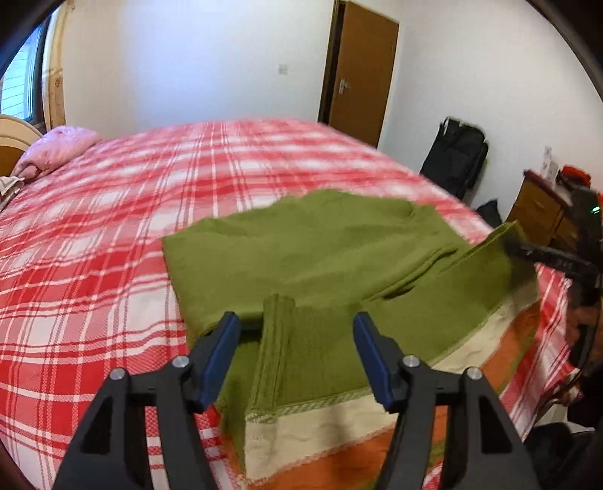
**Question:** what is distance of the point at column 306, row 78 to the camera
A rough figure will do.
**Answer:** 179 centimeters

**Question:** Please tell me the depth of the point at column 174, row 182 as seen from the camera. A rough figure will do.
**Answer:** 40 centimeters

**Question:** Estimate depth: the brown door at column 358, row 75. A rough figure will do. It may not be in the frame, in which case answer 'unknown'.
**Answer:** 180 centimeters

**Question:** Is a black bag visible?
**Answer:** yes

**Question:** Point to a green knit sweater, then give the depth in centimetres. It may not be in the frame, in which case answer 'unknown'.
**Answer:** column 302, row 241, 27 centimeters

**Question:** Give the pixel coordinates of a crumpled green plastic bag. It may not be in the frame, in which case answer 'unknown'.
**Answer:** unknown

